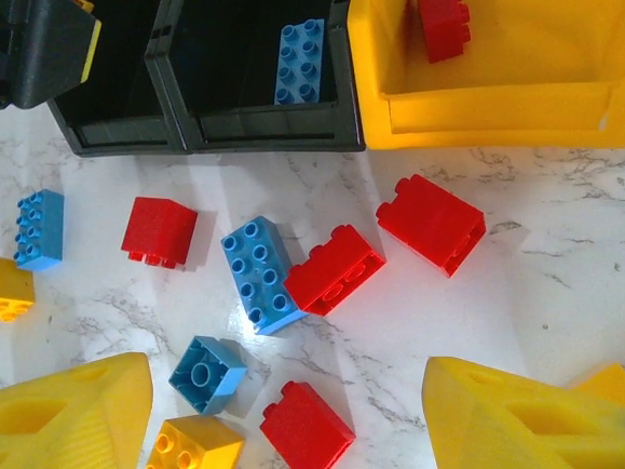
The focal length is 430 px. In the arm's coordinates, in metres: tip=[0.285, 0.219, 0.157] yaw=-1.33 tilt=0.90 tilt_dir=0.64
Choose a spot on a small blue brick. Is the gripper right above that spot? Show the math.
Small blue brick: at (209, 372)
Spot straight below the gripper: (413, 381)
Gap right in the image ≈ -0.108 m
Gap up in the image ≈ 0.004 m
Image right, in the arm's axes = (cos(yaw), sin(yaw)) = (cos(-1.33), sin(-1.33)) = (0.238, -0.971)
Image up, in the arm's axes = (-sin(yaw), cos(yaw)) = (0.971, 0.238)
Move = gap right · image right + gap up · image up = -0.108 · (0.238, -0.971) + 0.004 · (0.971, 0.238) = (-0.022, 0.106) m
Goal = tip + move = (0.285, 0.219) + (-0.022, 0.106) = (0.263, 0.325) m
Length of the move = √((-0.022)² + 0.106²) = 0.108 m
Lined up (within 0.02 m)? 0.108 ≥ 0.02, so no
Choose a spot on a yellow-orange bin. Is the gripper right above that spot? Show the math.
Yellow-orange bin: at (540, 75)
Spot straight below the gripper: (413, 381)
Gap right in the image ≈ 0.083 m
Gap up in the image ≈ 0.153 m
Image right, in the arm's axes = (cos(yaw), sin(yaw)) = (cos(-1.33), sin(-1.33)) = (0.238, -0.971)
Image up, in the arm's axes = (-sin(yaw), cos(yaw)) = (0.971, 0.238)
Move = gap right · image right + gap up · image up = 0.083 · (0.238, -0.971) + 0.153 · (0.971, 0.238) = (0.168, -0.044) m
Goal = tip + move = (0.285, 0.219) + (0.168, -0.044) = (0.453, 0.175) m
Length of the move = √(0.168² + (-0.044)²) = 0.174 m
Lined up (within 0.02 m)? 0.174 ≥ 0.02, so no
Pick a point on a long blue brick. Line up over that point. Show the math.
Long blue brick: at (39, 239)
Spot straight below the gripper: (413, 381)
Gap right in the image ≈ -0.285 m
Gap up in the image ≈ 0.106 m
Image right, in the arm's axes = (cos(yaw), sin(yaw)) = (cos(-1.33), sin(-1.33)) = (0.238, -0.971)
Image up, in the arm's axes = (-sin(yaw), cos(yaw)) = (0.971, 0.238)
Move = gap right · image right + gap up · image up = -0.285 · (0.238, -0.971) + 0.106 · (0.971, 0.238) = (0.035, 0.302) m
Goal = tip + move = (0.285, 0.219) + (0.035, 0.302) = (0.320, 0.521) m
Length of the move = √(0.035² + 0.302²) = 0.304 m
Lined up to begin with (within 0.02 m)? 0.304 ≥ 0.02, so no
